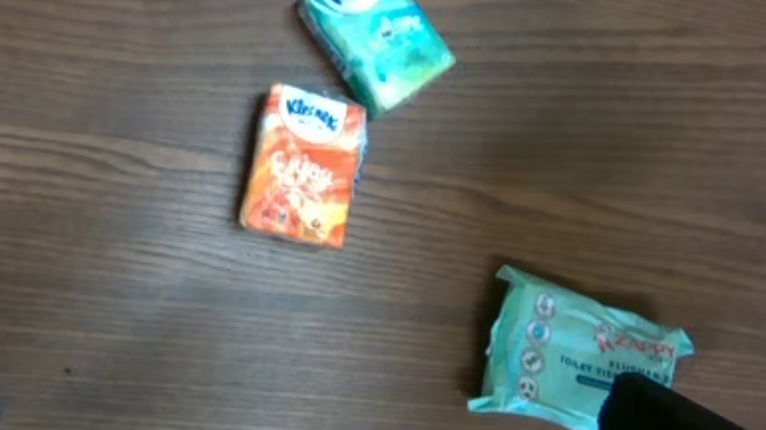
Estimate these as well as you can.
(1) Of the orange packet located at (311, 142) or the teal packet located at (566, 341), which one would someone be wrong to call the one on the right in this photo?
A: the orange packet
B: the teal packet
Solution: A
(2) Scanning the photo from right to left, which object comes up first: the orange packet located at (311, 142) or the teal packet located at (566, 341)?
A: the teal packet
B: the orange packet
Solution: A
